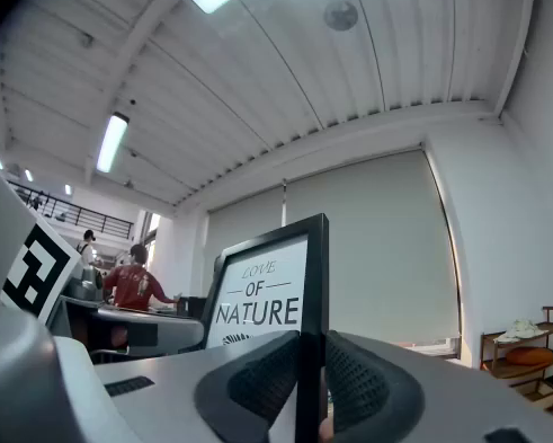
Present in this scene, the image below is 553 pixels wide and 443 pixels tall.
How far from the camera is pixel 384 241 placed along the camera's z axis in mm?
1604

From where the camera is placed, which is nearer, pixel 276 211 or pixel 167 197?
pixel 276 211

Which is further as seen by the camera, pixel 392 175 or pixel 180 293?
pixel 180 293

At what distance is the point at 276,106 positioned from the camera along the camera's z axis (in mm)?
1977

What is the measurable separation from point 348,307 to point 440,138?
2.260 m

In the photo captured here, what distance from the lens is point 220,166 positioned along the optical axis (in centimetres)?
303.7

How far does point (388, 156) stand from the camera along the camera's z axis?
1.889m

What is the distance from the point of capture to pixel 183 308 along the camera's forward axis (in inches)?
86.22

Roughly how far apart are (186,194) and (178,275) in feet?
5.944

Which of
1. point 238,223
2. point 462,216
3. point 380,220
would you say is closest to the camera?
point 462,216

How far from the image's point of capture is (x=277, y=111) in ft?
6.665

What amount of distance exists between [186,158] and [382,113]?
3.052 metres

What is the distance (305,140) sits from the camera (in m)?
2.312

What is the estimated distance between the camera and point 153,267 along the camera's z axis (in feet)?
14.960

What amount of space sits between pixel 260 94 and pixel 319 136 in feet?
3.005

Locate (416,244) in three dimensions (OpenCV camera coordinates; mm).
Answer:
(1439, 200, 1394)

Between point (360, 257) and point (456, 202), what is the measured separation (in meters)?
1.165

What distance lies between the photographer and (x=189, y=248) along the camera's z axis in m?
3.476

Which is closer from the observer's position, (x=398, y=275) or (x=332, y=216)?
(x=398, y=275)

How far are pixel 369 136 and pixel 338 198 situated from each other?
899 mm

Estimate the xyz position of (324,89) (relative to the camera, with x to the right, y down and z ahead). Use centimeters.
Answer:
(48.3, -153.0, 168.8)

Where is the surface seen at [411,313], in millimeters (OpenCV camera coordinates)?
(1314, 898, 1194)

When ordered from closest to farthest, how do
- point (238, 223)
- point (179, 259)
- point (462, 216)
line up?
point (462, 216) → point (238, 223) → point (179, 259)
